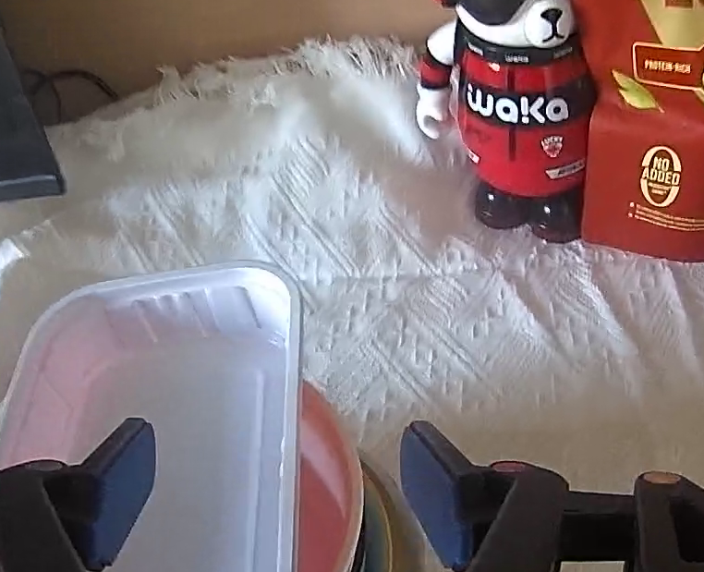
Q1. Is the point at (105,61) nearer the camera than the point at (648,92), or is it the reverse?
A1. point at (648,92)

Q2. In this picture, how far from the camera is the point at (161,416), in m?
A2. 0.271

Q3. Find the distance between the point at (694,398) and the camera. [m]
A3. 0.377

Q4. Estimate how far from the lens the point at (544,565) is. [m]
A4. 0.071

